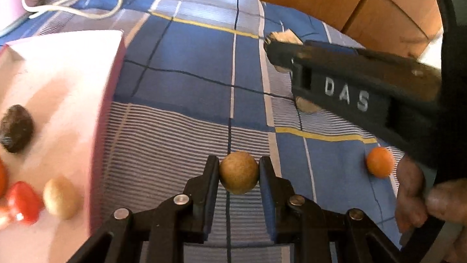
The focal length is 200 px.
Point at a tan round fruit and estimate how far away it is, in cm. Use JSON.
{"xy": [238, 167], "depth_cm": 11.4}
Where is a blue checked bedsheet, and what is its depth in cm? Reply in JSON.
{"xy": [199, 90], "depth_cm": 19.4}
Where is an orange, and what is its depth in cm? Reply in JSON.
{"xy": [380, 162], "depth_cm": 18.0}
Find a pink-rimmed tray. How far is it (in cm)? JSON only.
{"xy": [67, 144], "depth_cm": 11.3}
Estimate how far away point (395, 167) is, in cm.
21.0
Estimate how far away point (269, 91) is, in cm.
22.6
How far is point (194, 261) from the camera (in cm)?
9.9
